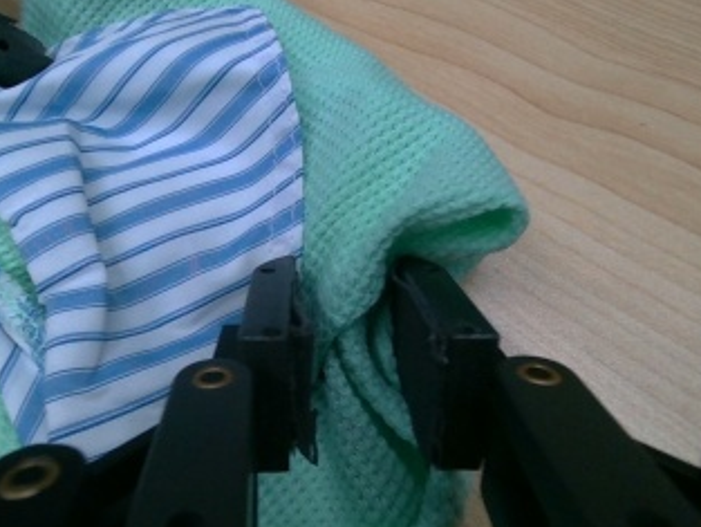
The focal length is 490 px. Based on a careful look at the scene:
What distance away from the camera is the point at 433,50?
0.152m

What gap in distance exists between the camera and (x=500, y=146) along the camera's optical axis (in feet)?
0.448

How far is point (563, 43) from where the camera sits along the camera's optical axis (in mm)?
153

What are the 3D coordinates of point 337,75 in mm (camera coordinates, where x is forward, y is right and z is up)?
(104, -3, 40)

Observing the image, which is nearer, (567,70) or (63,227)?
(63,227)

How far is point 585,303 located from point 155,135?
10.7 centimetres

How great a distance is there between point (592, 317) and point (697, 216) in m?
0.040

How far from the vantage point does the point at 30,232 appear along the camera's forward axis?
0.080 metres

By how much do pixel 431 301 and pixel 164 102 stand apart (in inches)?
3.02

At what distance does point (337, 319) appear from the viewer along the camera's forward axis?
0.274 feet

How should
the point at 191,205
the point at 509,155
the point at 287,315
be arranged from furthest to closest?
the point at 509,155 → the point at 191,205 → the point at 287,315

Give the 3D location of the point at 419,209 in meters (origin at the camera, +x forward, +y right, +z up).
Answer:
(0.083, 0.011, 0.009)

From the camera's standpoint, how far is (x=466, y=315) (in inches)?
2.85

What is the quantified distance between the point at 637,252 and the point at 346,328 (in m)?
0.081

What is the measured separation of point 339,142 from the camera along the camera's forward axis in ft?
0.309

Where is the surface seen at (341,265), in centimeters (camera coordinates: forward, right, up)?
(8.5, -0.2, 0.0)

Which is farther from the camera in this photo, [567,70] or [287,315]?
[567,70]

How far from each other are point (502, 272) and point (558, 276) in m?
0.013

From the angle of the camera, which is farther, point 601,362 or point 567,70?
point 567,70

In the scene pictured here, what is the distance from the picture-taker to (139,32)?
11.6 cm

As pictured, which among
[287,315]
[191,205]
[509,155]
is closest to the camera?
[287,315]

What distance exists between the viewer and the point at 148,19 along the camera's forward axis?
12.4 cm
